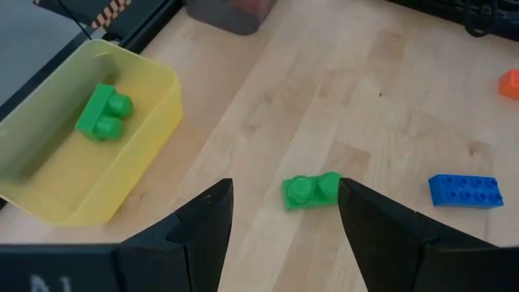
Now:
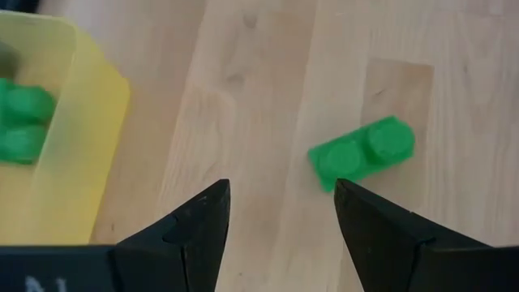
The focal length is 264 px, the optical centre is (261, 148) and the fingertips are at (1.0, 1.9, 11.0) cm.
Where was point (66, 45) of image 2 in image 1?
[164, 81]
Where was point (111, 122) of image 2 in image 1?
[166, 131]
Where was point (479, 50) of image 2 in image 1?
[398, 154]
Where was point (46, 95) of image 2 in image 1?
[131, 103]
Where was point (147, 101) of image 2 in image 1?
[190, 125]
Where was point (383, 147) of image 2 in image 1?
[326, 188]
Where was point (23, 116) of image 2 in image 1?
[113, 111]
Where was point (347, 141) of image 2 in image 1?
[307, 178]
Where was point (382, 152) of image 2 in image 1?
[325, 191]
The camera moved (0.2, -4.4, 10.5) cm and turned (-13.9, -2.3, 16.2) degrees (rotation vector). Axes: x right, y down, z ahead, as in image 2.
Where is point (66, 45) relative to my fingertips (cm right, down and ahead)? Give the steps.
Same point in image 1: (164, 81)
Lens distortion: small
Corrected for the turn = (164, 81) rotated by (13.9, 2.3, -16.2) degrees = (143, 41)
Disparity in x = 143 - 66 = 77 px
Pixels from centre = 143 - 261 = -118 px
Depth = (focal length * move right - pixels from centre * move ahead) / disparity = (264 * 0.2 - (-118) * 10.5) / 77 = (52.8 - (-1239)) / 77 = 1291.8 / 77 = 16.8 cm
Right of the camera ~ -12.6 cm
Down from the camera ~ -6.6 cm
Offset = (right, down, depth) - fingertips = (-12.6, -6.6, 16.8) - (1.0, 1.9, 11.0) = (-13.6, -8.5, 5.8) cm
If I closed now, would that point be between the fingertips? no
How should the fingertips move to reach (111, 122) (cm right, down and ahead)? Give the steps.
Same point in image 1: (166, 131)
Lens distortion: small
Corrected for the turn = (166, 131) rotated by (13.9, 2.3, -16.2) degrees = (165, 93)
Disparity in x = 165 - 111 = 54 px
Pixels from centre = 165 - 261 = -96 px
Depth = (focal length * move right - pixels from centre * move ahead) / disparity = (264 * 0.2 - (-96) * 10.5) / 54 = (52.8 - (-1008)) / 54 = 1060.8 / 54 = 19.6 cm
Right of the camera ~ -11.3 cm
Down from the camera ~ -1.9 cm
Offset = (right, down, depth) - fingertips = (-11.3, -1.9, 19.6) - (1.0, 1.9, 11.0) = (-12.3, -3.8, 8.6) cm
If I closed now, would that point be between the fingertips? no
